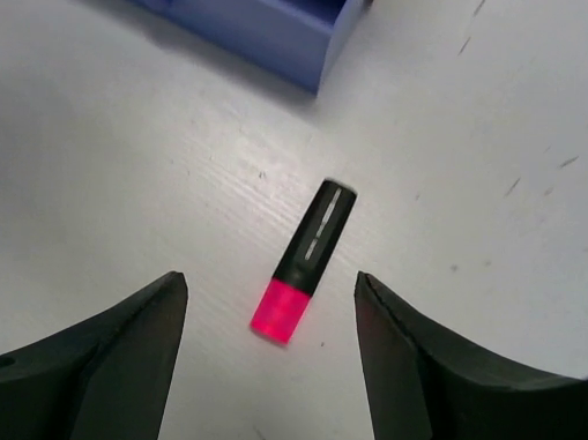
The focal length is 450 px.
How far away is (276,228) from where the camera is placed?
0.955 ft

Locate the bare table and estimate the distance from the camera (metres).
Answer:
[58,180], 0.290 metres

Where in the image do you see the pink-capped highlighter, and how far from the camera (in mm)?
(306, 259), 274 mm

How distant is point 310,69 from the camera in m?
0.28

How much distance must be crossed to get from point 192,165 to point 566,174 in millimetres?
251

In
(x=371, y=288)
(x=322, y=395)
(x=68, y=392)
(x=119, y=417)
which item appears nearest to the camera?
(x=68, y=392)

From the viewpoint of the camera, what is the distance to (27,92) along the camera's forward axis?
0.30 m

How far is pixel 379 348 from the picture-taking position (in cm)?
11.5

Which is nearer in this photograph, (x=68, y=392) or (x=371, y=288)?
(x=68, y=392)

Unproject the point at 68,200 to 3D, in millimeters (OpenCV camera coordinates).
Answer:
(-145, -13, 288)

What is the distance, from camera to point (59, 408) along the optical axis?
68 millimetres

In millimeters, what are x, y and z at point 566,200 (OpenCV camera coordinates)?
(183, -13, 303)

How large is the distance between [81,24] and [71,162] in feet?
0.32

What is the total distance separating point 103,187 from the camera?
290mm

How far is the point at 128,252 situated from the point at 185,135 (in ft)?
0.28

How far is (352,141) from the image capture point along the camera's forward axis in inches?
11.93

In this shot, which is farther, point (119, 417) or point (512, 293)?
point (512, 293)

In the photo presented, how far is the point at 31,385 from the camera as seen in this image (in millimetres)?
61

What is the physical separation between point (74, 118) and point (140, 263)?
107 mm
